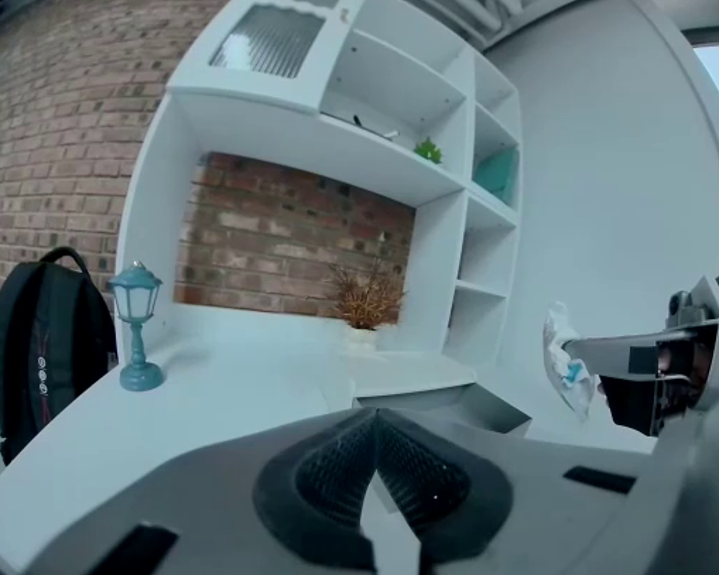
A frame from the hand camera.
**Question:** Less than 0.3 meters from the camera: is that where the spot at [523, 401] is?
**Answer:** no

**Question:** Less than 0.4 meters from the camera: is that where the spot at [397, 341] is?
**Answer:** no

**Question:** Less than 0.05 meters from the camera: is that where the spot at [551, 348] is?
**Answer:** no

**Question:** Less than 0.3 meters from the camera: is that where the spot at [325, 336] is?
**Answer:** no

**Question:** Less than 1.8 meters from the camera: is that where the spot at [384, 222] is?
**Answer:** yes

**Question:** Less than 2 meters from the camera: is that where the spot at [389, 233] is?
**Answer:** yes

